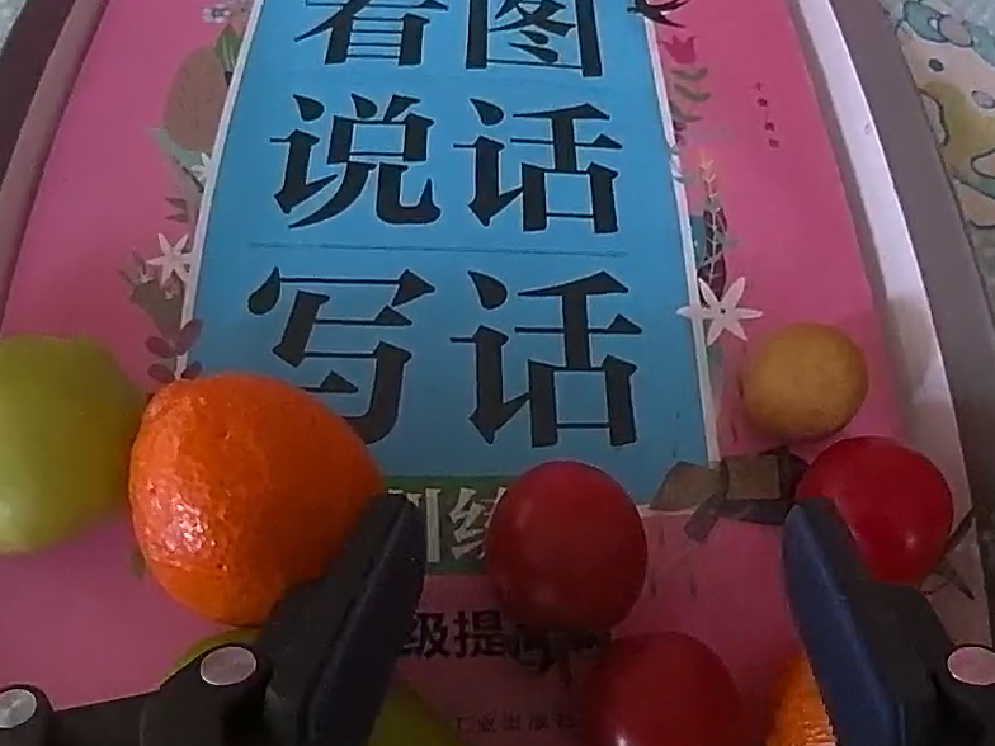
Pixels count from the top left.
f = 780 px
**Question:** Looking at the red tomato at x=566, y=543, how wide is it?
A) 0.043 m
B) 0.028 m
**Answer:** B

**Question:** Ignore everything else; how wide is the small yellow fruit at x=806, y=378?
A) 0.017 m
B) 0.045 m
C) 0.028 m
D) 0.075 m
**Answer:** C

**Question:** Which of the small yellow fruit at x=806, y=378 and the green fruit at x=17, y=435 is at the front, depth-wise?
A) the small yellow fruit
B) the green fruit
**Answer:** B

